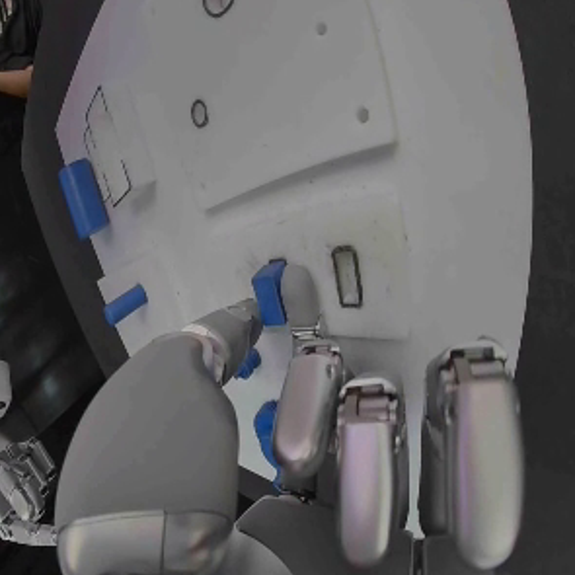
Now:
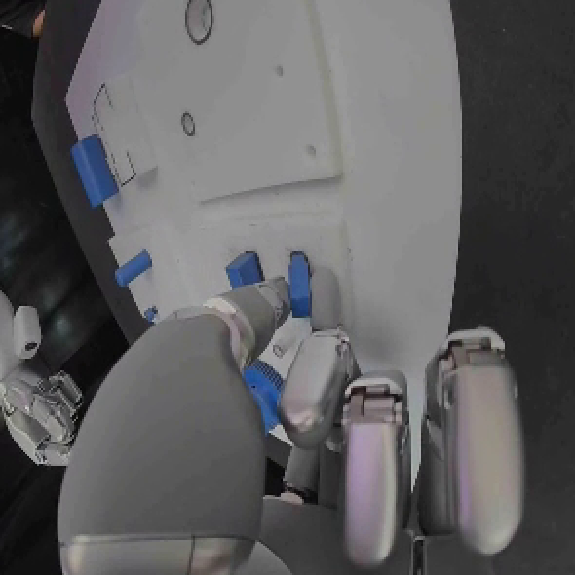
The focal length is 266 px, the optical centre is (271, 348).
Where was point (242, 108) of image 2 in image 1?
[271, 78]
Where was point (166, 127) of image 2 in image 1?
[172, 123]
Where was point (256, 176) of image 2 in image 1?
[287, 158]
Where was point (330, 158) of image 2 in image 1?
[386, 120]
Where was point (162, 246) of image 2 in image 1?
[160, 277]
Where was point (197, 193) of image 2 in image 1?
[207, 198]
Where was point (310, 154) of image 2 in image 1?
[361, 119]
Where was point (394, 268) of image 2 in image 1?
[462, 251]
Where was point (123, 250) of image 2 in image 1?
[113, 288]
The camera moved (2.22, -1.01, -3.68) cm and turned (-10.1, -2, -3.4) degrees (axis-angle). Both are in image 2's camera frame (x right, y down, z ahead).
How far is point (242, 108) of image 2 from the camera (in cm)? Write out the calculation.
In image 1: (271, 78)
Lens distortion: too large to triangulate
Depth by eye ≈ 10.7 cm
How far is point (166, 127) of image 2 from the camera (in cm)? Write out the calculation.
In image 1: (172, 123)
Lens distortion: too large to triangulate
Depth by eye ≈ 14.8 cm
